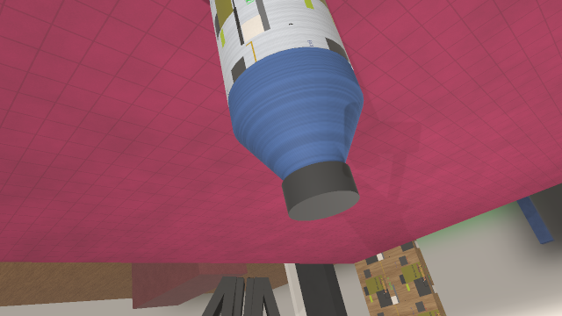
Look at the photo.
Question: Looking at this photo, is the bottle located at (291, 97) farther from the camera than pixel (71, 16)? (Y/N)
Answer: N.

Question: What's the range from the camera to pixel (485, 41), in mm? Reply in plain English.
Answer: The distance from the camera to pixel (485, 41) is 311 mm.

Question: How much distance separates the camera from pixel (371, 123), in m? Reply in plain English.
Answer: The range from the camera to pixel (371, 123) is 0.390 m.

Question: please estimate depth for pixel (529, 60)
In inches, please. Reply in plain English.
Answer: From the viewpoint of this photo, pixel (529, 60) is 13.7 in away.

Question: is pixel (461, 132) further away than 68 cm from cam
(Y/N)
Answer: N.

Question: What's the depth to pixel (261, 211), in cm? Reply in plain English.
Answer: In this image, the depth of pixel (261, 211) is roughly 54.9 cm.

